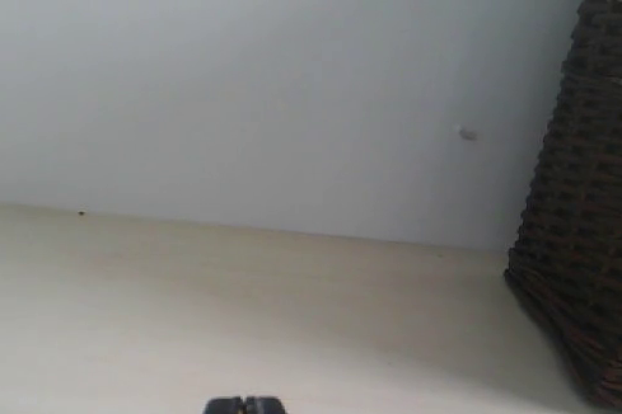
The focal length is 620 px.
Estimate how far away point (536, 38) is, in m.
0.57
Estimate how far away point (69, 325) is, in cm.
51.7
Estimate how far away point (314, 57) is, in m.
0.61
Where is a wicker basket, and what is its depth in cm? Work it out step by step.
Pixel: (578, 257)
Opposite edges: (576, 27), (576, 376)
Apparent span = 376 - 27 = 349 px
Real span ≈ 28.2 cm
Depth = focal length * real span / apparent span = 620 * 28.2 / 349 = 50.1 cm
